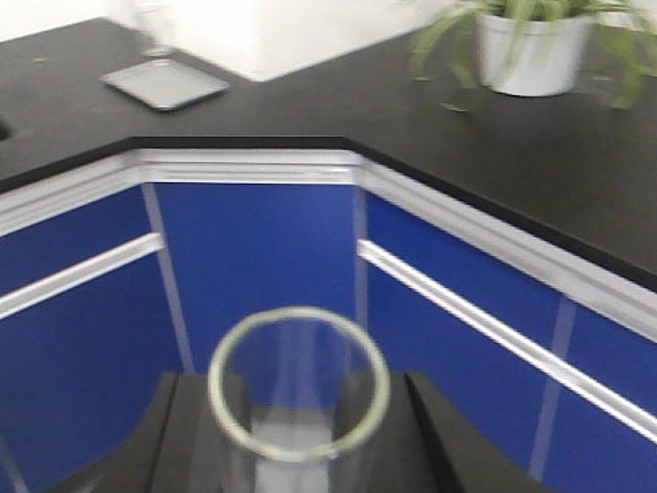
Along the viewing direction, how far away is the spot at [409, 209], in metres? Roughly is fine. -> 1.04
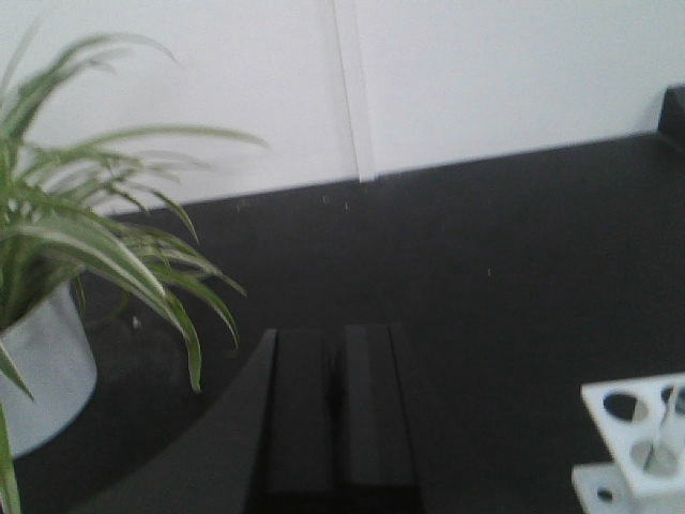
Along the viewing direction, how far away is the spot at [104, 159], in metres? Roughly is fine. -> 0.40
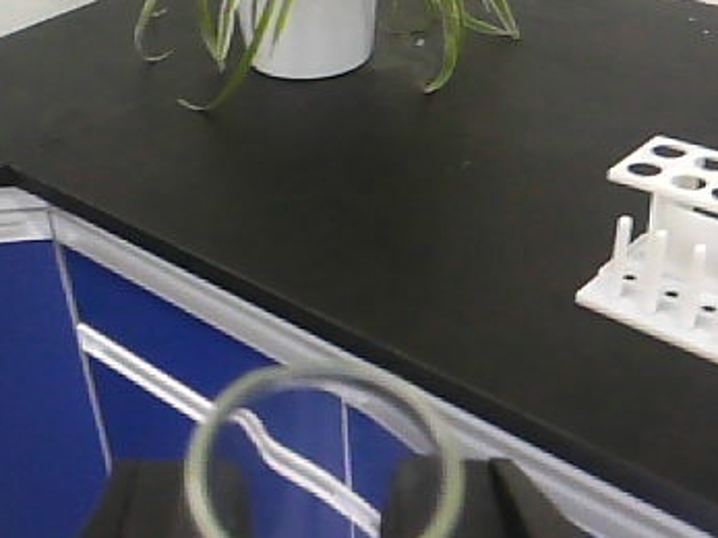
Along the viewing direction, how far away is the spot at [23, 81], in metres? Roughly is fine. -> 1.12
